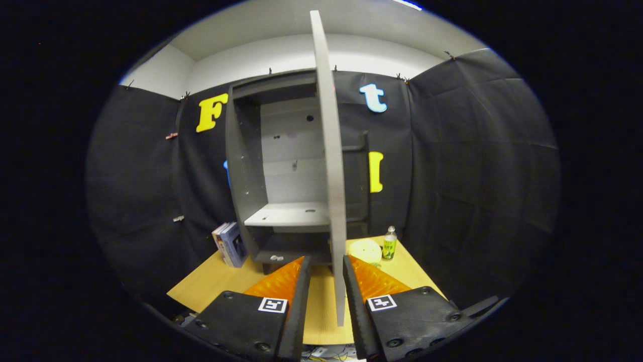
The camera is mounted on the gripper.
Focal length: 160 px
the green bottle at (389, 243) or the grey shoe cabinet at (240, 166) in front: the grey shoe cabinet
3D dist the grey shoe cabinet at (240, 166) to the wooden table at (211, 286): 0.67 m
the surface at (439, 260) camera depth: 0.82 m
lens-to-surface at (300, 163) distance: 0.78 m
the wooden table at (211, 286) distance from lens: 0.49 m
